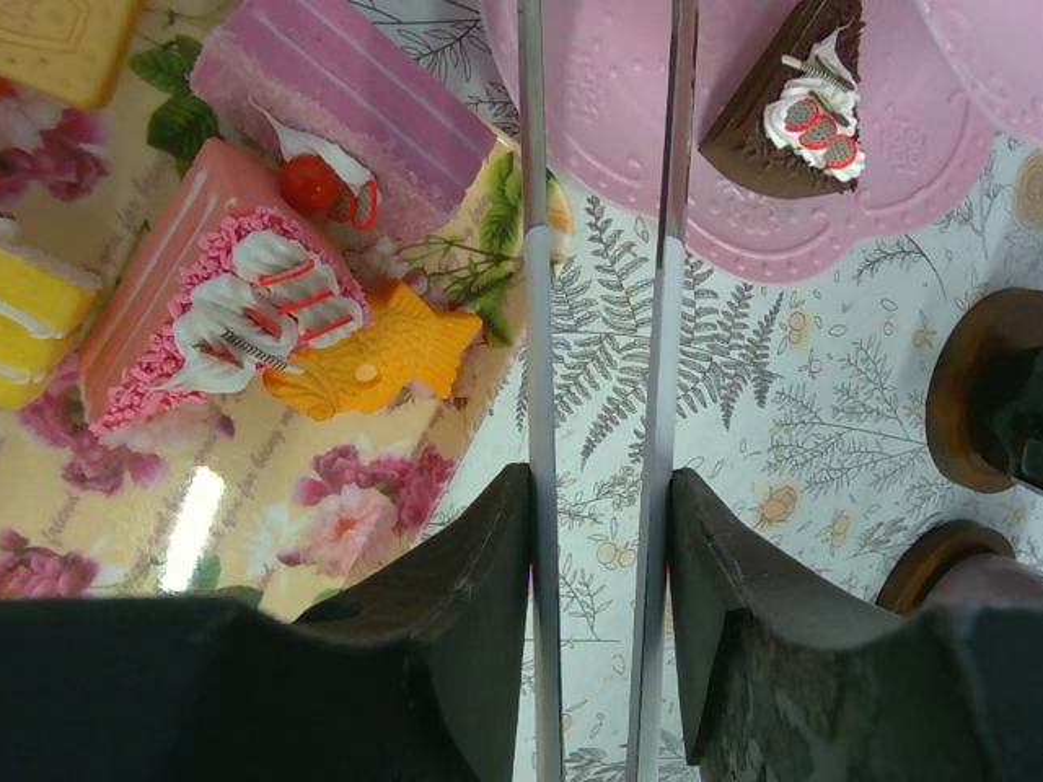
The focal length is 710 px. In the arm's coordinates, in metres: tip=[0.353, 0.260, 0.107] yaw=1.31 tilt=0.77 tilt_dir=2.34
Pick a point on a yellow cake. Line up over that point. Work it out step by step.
Yellow cake: at (0, 302)
Where the gripper would land: (482, 399)
Gap right in the image ~ -0.112 m
Gap up in the image ~ 0.038 m
Image right, in the arm's axes = (cos(yaw), sin(yaw)) = (cos(1.31), sin(1.31)) = (0.258, 0.966)
Image up, in the arm's axes = (-sin(yaw), cos(yaw)) = (-0.966, 0.258)
Move = gap right * image right + gap up * image up = -0.112 * (0.258, 0.966) + 0.038 * (-0.966, 0.258) = (-0.066, -0.098) m
Goal = tip + move = (0.353, 0.260) + (-0.066, -0.098) = (0.287, 0.162) m
Distance to move = sqrt((-0.066)**2 + (-0.098)**2) = 0.118 m
Lined up already (within 0.02 m)? 0.118 >= 0.02, so no
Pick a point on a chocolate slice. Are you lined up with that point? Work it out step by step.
Chocolate slice: at (768, 170)
Where the gripper would land: (482, 399)
Gap right in the image ~ 0.099 m
Gap up in the image ~ 0.072 m
Image right, in the arm's axes = (cos(yaw), sin(yaw)) = (cos(1.31), sin(1.31)) = (0.258, 0.966)
Image up, in the arm's axes = (-sin(yaw), cos(yaw)) = (-0.966, 0.258)
Move = gap right * image right + gap up * image up = 0.099 * (0.258, 0.966) + 0.072 * (-0.966, 0.258) = (-0.044, 0.114) m
Goal = tip + move = (0.353, 0.260) + (-0.044, 0.114) = (0.309, 0.374) m
Distance to move = sqrt((-0.044)**2 + 0.114**2) = 0.122 m
Lined up (within 0.02 m)? 0.122 >= 0.02, so no
